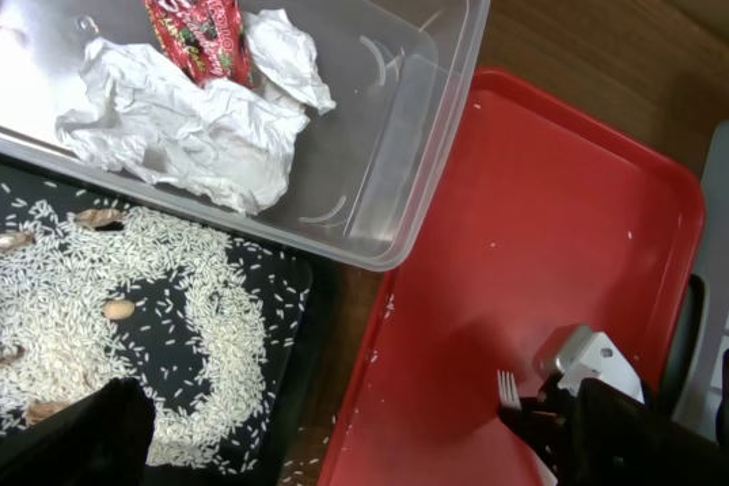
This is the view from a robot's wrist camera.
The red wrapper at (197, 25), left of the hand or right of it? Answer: Going by the photo, left.
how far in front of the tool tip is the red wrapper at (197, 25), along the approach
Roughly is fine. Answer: I'd say 0.23 metres.
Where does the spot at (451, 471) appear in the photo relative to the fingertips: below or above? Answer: In the photo, the spot at (451, 471) is below the fingertips.
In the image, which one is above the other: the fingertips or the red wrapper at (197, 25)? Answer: In the image, the red wrapper at (197, 25) is above the fingertips.
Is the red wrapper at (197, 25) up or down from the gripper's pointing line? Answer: Move up.
